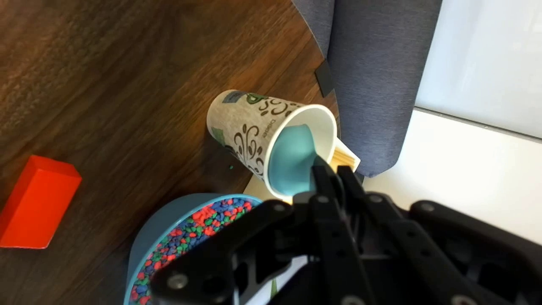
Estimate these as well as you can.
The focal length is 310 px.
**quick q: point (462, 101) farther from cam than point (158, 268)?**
yes

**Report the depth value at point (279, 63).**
367 mm

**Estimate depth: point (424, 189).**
1606 mm

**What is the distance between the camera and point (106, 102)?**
251 mm

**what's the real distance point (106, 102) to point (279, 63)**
194 mm

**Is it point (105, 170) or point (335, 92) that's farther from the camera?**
point (335, 92)

